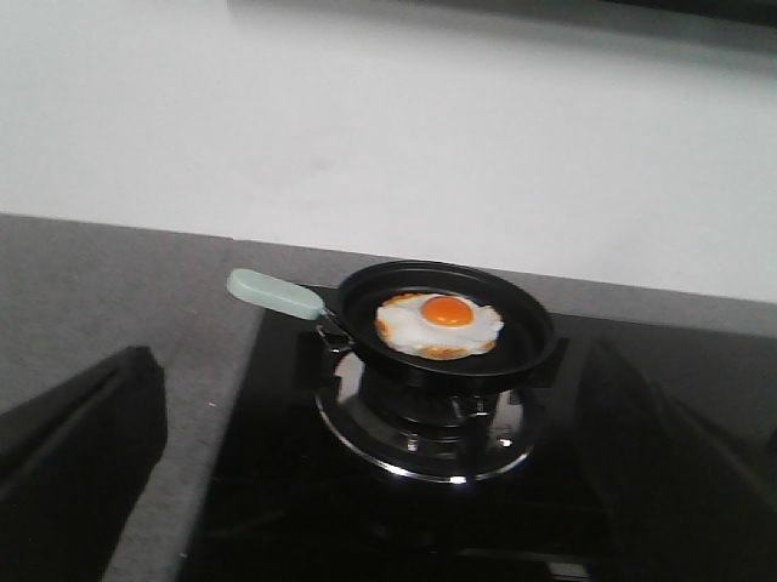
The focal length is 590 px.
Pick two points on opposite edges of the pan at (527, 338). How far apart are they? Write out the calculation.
Real span: about 22.7 cm
Edges: (229, 288), (552, 348)
Span in pixels = sqrt((552 - 229)^2 + (348 - 288)^2) = 329 px
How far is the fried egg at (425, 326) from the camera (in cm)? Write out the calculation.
Real span: about 9.9 cm
Edges: (376, 326), (502, 326)
Span in pixels = 502 - 376 = 126 px
Depth = focal length * real span / span in pixels = 590 * 9.9 / 126 = 46.4 cm
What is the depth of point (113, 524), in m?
0.081
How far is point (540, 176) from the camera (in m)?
0.690
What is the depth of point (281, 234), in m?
0.715
